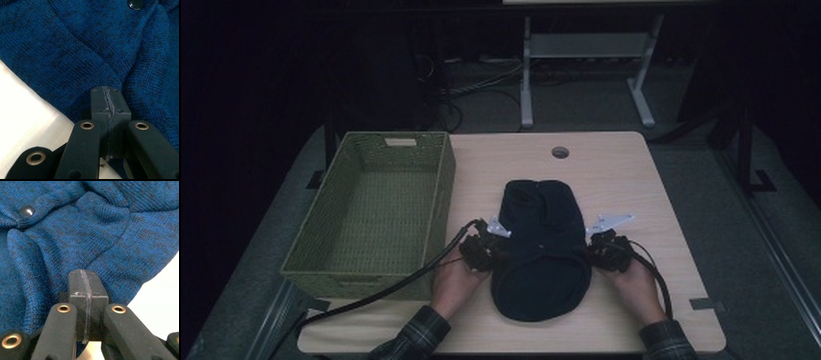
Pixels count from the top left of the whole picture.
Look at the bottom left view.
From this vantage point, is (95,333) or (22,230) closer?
(95,333)

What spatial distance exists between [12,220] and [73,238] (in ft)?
0.166

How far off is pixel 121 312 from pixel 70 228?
78 mm

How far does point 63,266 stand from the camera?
0.101 metres

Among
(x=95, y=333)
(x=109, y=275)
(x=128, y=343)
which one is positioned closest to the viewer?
(x=128, y=343)

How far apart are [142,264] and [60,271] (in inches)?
1.98

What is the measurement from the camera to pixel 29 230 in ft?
0.397

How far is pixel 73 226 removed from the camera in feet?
0.412

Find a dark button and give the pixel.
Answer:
(27, 210)

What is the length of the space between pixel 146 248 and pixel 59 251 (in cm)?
5.7

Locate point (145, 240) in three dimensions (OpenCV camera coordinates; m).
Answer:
(0.037, -0.020, 0.116)

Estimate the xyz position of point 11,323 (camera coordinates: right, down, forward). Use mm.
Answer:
(-43, 29, 84)

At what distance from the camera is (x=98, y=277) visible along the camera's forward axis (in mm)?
92

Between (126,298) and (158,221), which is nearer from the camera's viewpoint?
(126,298)

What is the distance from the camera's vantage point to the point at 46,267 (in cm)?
10.1

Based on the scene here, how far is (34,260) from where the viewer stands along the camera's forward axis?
97 millimetres

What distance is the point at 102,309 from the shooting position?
0.248ft

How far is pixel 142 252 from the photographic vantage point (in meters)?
0.110
